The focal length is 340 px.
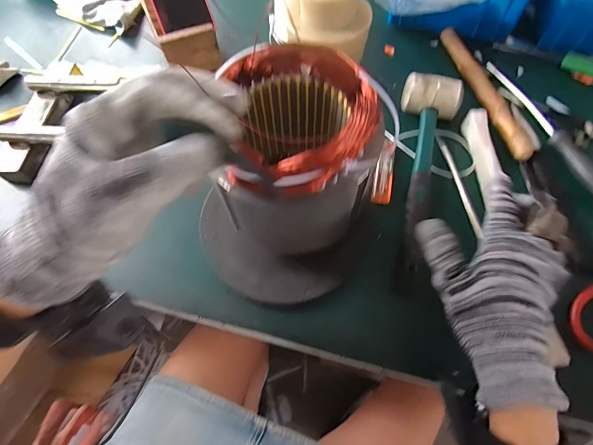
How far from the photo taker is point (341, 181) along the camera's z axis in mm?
269

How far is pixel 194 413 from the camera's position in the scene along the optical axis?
467 mm

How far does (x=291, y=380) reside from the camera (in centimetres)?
101.8

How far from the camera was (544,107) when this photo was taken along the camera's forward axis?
47.1cm

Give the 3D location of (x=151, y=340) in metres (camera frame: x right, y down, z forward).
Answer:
(-0.446, 0.362, 1.054)

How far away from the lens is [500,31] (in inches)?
19.77

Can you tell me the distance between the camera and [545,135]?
1.439 feet

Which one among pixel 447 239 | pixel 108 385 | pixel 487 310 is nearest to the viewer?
pixel 487 310

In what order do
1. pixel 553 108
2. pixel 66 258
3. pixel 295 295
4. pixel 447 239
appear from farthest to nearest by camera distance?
pixel 553 108, pixel 295 295, pixel 447 239, pixel 66 258

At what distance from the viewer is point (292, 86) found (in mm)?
322

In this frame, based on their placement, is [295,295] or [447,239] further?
[295,295]

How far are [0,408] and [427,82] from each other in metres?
0.887

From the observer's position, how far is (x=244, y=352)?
0.580 metres

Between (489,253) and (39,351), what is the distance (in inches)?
29.99

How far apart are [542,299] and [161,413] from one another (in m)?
0.475

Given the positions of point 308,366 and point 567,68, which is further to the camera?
point 308,366

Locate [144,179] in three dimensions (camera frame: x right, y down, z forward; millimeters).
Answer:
(-68, -19, 153)

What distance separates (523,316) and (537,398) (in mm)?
50

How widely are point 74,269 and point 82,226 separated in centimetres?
3.3

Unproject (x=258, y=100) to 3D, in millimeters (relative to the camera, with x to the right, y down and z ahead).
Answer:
(-36, -114, 322)

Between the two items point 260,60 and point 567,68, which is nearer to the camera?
point 260,60

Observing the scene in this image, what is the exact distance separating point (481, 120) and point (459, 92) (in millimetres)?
46

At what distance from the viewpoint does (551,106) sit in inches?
18.39
